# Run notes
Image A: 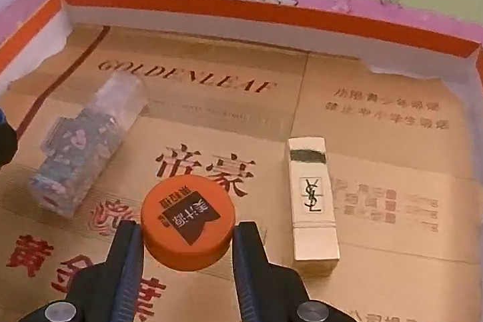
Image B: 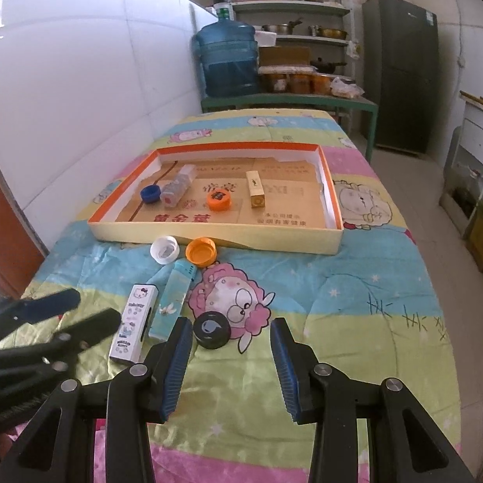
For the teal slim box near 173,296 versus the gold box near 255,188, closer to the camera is the teal slim box.
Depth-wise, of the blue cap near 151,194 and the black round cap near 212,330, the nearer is the black round cap.
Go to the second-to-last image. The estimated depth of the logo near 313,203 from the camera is 160 millimeters.
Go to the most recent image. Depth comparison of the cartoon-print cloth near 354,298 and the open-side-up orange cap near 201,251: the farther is the open-side-up orange cap.
